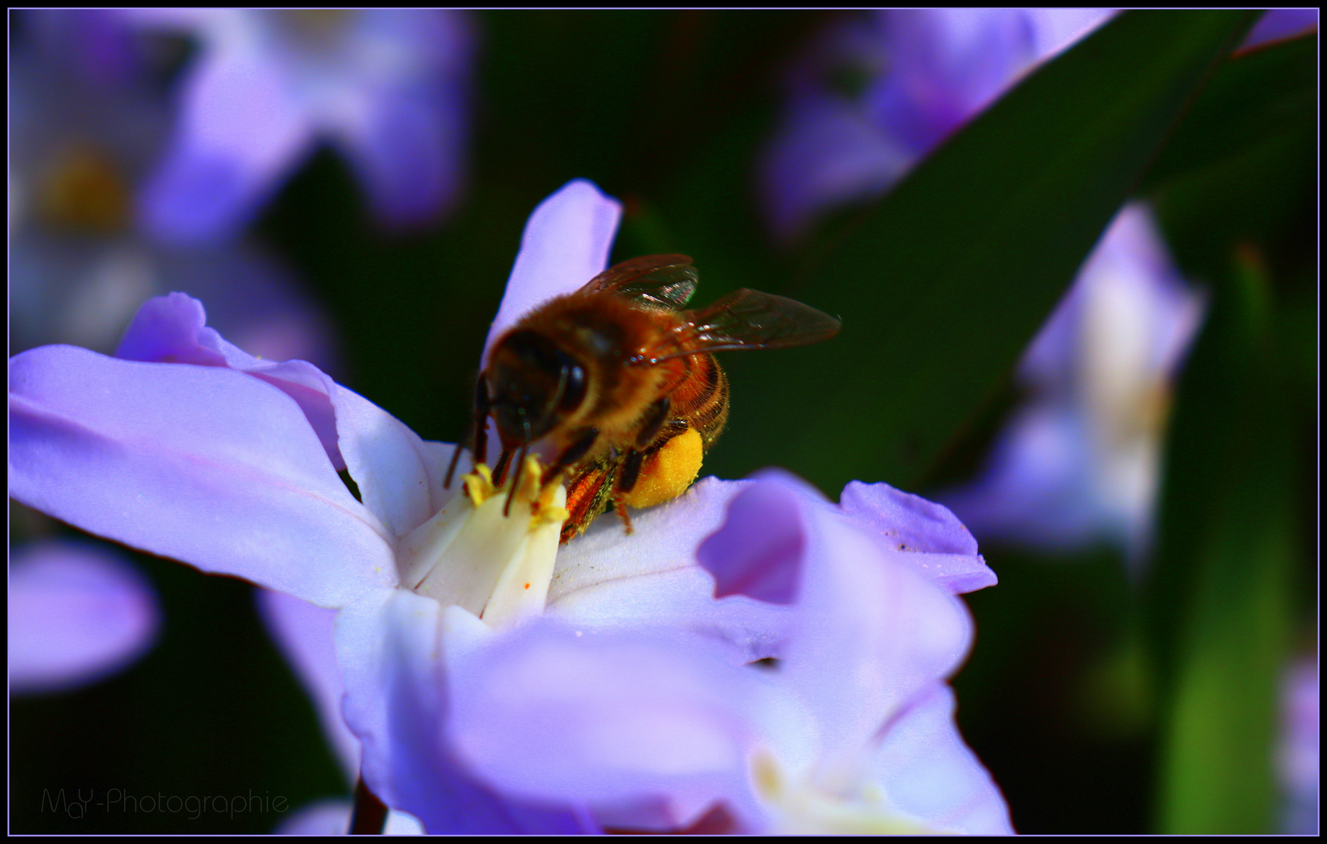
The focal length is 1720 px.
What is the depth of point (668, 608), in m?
0.049
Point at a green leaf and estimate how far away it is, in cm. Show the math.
Location: (1226, 566)
Opposite edges: (1210, 832), (1246, 251)
Span in pixels = sqrt((1246 - 1210)^2 + (832 - 251)^2) = 582 px
Real span: about 2.3 cm
Depth = focal length * real span / span in pixels = 1720 * 2.3 / 582 = 6.8 cm
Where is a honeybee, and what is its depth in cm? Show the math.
Location: (626, 382)
Opposite edges: (446, 481), (791, 300)
Span in pixels = sqrt((791 - 446)^2 + (481 - 300)^2) = 390 px
Real span: about 1.2 cm
Depth = focal length * real span / span in pixels = 1720 * 1.2 / 390 = 5.3 cm
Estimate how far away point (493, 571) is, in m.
0.049
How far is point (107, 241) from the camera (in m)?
0.085
